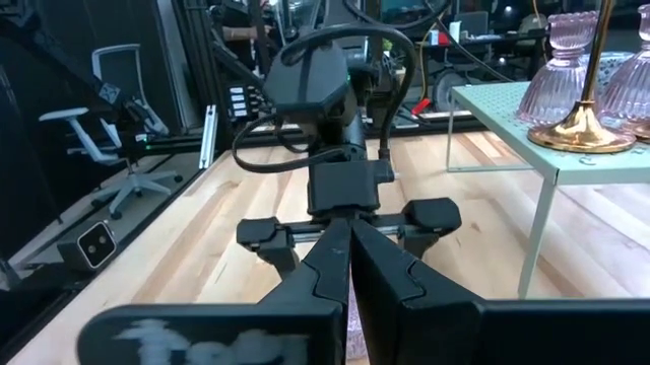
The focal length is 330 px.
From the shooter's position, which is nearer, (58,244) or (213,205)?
(58,244)

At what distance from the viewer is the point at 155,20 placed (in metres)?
3.142

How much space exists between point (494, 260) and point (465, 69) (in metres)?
3.709

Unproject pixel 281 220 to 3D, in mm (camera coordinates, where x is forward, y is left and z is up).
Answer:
(455, 58, -54)

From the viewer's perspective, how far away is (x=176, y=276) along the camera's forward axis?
0.366 m

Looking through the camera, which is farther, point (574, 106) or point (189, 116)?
point (189, 116)

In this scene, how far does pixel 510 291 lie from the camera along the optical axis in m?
0.300

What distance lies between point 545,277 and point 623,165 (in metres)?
0.142

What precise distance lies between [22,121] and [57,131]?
22.7cm

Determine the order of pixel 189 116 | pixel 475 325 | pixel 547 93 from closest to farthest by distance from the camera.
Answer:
pixel 475 325
pixel 547 93
pixel 189 116

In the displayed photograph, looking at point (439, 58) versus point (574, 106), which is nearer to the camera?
point (574, 106)

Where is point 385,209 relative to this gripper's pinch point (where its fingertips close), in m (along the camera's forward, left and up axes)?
(0.345, -0.074, -0.020)

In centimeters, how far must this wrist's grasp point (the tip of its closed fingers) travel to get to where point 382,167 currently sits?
17.0

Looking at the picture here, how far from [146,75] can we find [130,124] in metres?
2.668

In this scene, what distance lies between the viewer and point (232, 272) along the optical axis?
0.364 meters

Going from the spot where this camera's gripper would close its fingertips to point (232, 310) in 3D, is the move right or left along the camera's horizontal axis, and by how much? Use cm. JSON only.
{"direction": "left", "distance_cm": 2.0}

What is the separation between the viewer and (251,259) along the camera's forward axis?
0.382 m

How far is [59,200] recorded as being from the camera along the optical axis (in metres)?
2.219

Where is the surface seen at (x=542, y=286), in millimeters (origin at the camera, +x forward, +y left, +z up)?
(300, -201, -97)

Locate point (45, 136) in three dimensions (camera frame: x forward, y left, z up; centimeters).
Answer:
(209.1, 178.0, 28.6)

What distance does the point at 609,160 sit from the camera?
8.61 inches

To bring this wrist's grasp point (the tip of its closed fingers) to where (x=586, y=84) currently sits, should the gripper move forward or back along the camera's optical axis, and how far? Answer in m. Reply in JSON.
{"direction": "forward", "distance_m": 0.130}

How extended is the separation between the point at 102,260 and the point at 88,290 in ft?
0.130

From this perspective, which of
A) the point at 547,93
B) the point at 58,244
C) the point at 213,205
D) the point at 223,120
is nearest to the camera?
the point at 547,93

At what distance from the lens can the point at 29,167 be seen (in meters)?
2.002

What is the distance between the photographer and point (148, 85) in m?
3.045

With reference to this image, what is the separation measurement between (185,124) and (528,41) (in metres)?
3.713
